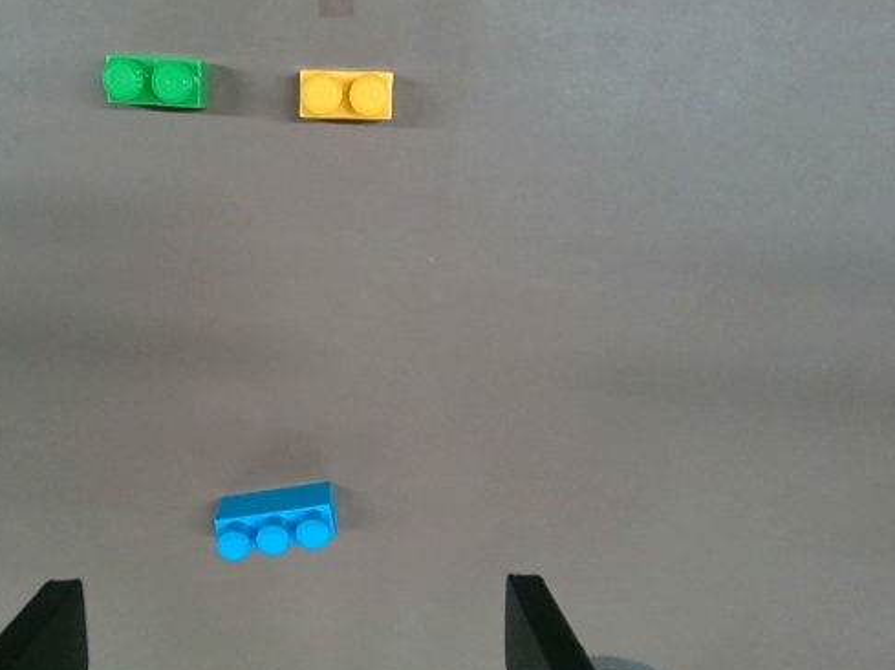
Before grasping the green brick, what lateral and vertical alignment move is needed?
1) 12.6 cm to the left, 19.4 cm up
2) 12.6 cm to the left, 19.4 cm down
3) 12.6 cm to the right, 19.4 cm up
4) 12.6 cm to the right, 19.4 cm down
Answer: 1
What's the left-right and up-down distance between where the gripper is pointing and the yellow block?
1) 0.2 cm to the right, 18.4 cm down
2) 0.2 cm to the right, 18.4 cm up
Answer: 2
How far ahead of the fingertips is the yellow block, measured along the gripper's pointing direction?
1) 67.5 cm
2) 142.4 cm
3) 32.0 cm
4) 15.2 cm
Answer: 3
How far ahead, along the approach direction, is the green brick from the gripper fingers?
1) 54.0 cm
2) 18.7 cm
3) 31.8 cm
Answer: 3
